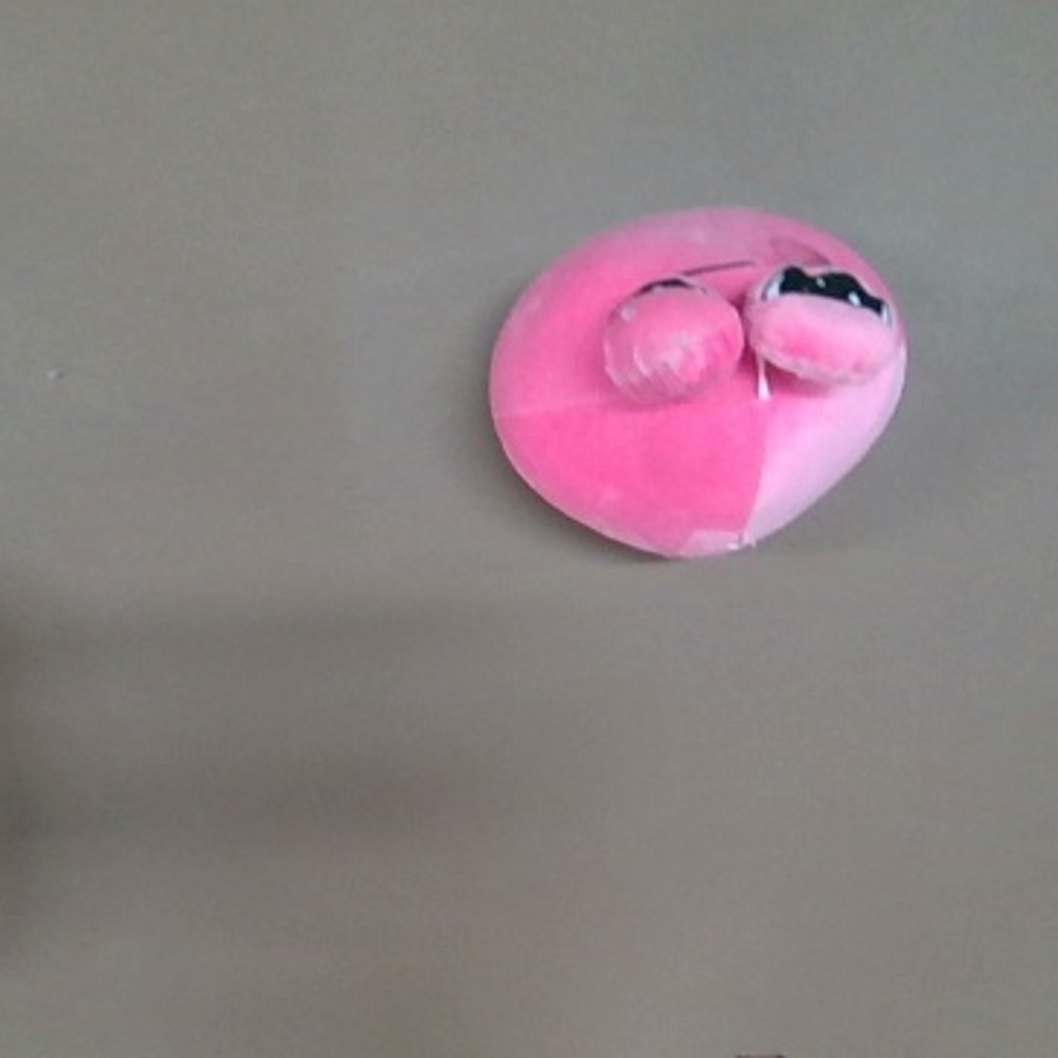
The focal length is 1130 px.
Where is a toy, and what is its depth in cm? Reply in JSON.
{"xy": [699, 370], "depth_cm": 40.0}
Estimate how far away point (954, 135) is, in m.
0.554
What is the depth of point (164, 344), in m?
0.600
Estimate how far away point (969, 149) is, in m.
0.555
